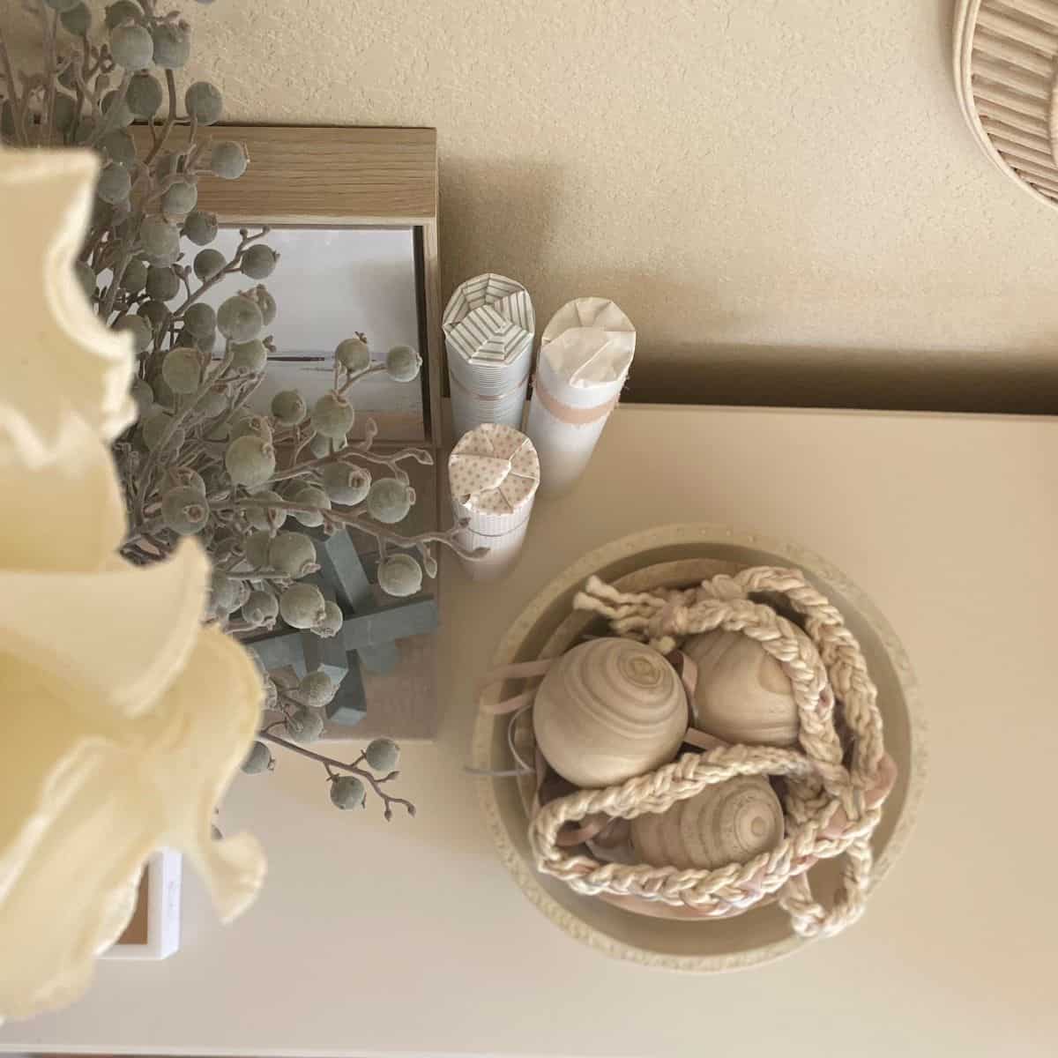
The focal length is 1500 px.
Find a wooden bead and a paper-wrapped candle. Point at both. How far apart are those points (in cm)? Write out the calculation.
Wooden bead: at (609, 712), depth ≈ 71.2 cm
Paper-wrapped candle: at (577, 386), depth ≈ 72.7 cm
Difference across the image ≈ 15.7 cm
Depth difference = 72.7 - 71.2 = 1.5 cm
Total distance = sqrt(difference across the image^2 + depth difference^2) = sqrt(15.7^2 + 1.5^2) = 15.8 cm
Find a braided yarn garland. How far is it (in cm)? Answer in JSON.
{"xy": [805, 769], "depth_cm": 74.0}
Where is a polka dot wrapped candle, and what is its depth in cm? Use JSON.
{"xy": [493, 494], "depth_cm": 72.4}
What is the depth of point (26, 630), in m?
0.41
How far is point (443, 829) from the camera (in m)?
0.81
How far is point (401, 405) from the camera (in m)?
0.83
